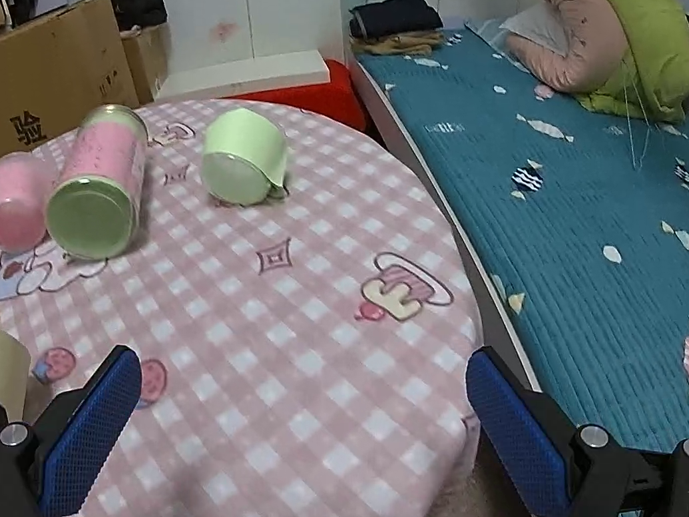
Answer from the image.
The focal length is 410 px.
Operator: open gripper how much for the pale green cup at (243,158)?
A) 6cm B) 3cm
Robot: A) 6cm
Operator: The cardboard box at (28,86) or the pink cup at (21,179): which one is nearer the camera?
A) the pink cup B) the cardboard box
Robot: A) the pink cup
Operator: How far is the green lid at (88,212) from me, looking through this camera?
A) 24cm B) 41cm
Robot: A) 24cm
